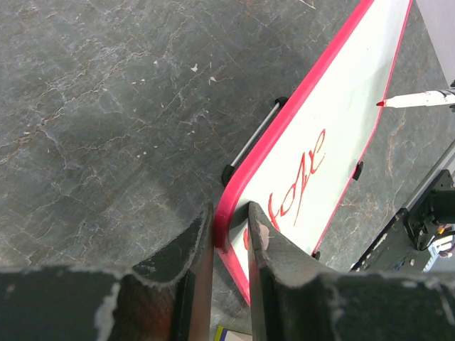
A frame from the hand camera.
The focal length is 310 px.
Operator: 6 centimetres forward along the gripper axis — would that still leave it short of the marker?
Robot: yes
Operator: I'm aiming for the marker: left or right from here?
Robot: right
